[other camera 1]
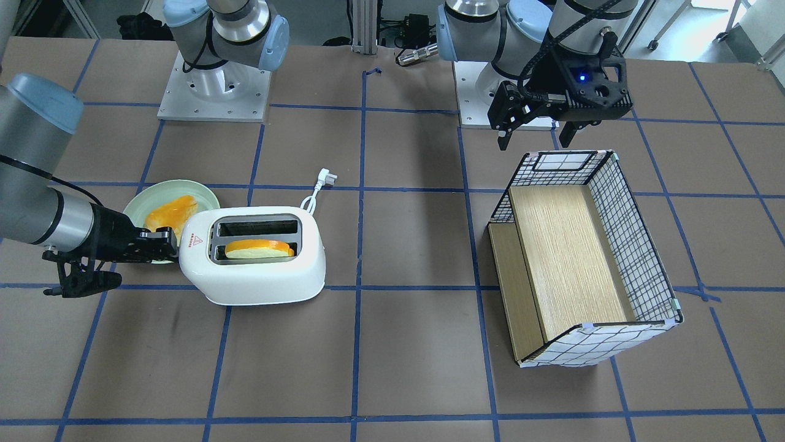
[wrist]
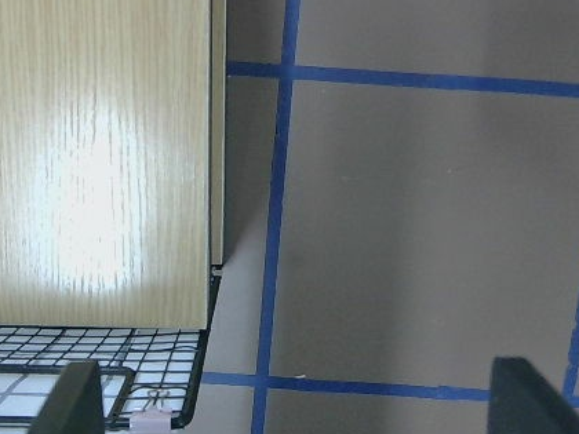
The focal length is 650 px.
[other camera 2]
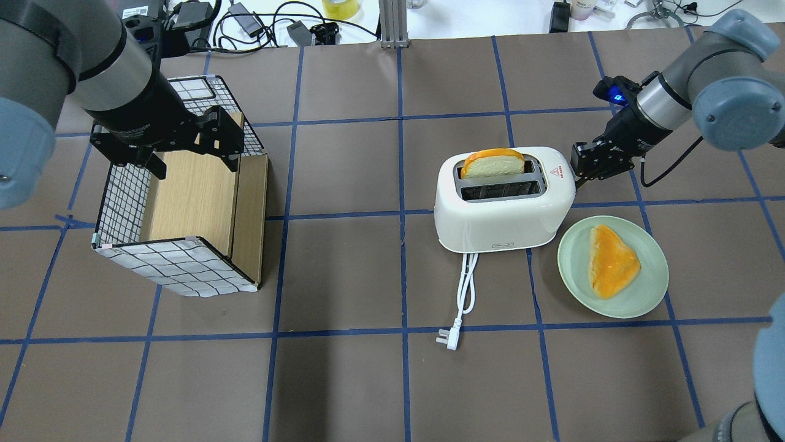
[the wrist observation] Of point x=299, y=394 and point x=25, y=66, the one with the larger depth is point x=299, y=394.
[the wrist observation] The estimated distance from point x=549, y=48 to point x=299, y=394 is 31.2 cm.
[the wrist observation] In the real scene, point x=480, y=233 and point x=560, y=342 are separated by 10.8 cm, point to point.
